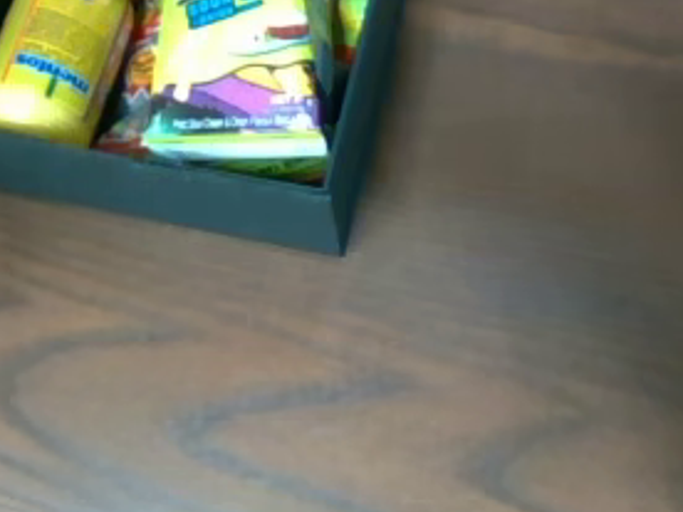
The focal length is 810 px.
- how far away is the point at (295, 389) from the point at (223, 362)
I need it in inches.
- approx. 1.5 inches
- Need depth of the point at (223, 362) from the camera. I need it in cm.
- approx. 38.1 centimeters
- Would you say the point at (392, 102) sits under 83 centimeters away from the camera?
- yes
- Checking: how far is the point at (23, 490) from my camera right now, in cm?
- approx. 36.6 centimeters
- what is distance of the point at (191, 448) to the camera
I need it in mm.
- approx. 369 millimeters
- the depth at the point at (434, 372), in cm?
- approx. 37.5 centimeters
